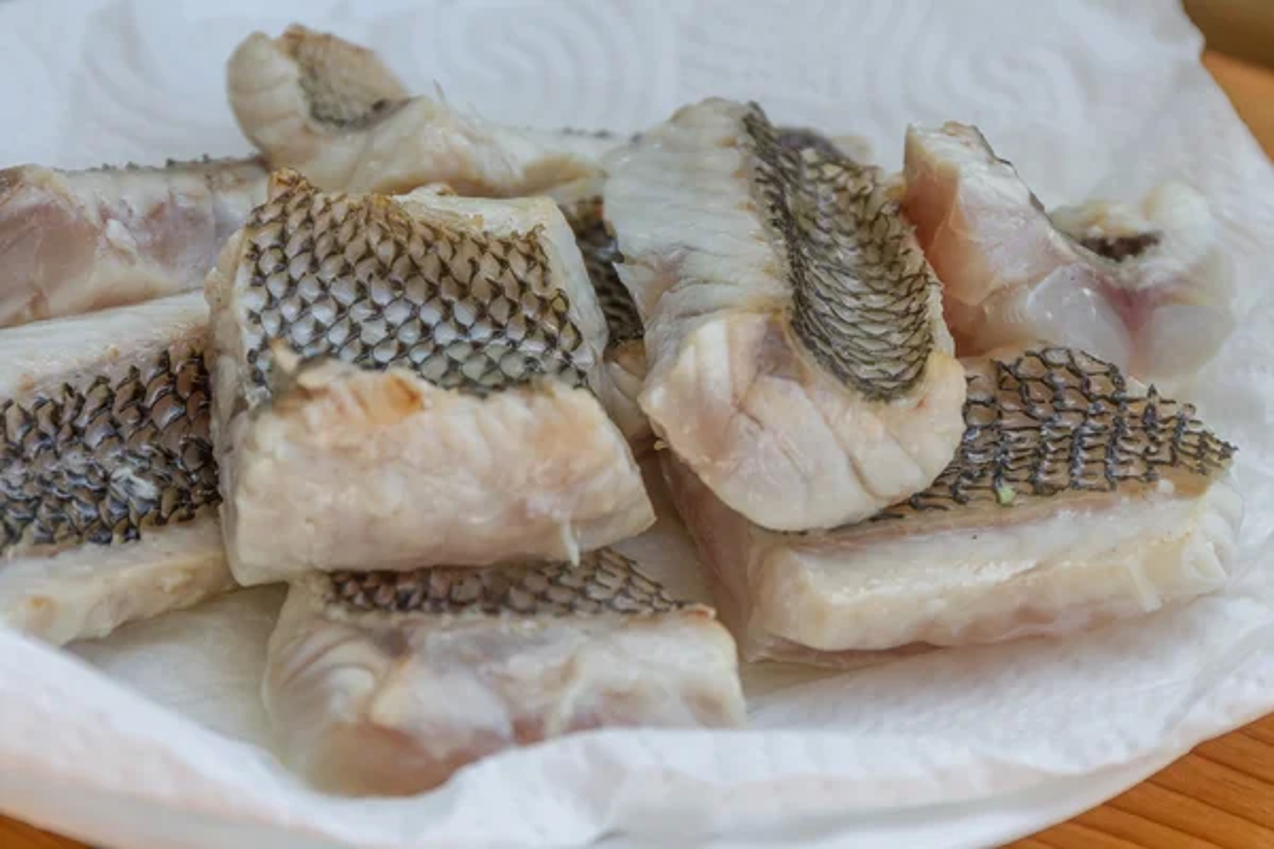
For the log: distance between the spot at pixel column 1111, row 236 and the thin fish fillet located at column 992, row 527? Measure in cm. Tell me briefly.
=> Around 7.4 centimetres.
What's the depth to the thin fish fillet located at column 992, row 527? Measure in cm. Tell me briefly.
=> Looks like 26.0 centimetres.
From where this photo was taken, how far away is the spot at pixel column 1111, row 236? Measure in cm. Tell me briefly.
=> Looks like 31.5 centimetres.
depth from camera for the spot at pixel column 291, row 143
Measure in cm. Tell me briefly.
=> The spot at pixel column 291, row 143 sits about 32.2 centimetres away.
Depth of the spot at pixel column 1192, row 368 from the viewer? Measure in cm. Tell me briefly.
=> Its depth is about 30.6 centimetres.
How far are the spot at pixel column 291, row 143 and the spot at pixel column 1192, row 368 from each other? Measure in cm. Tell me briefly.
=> About 13.7 centimetres.
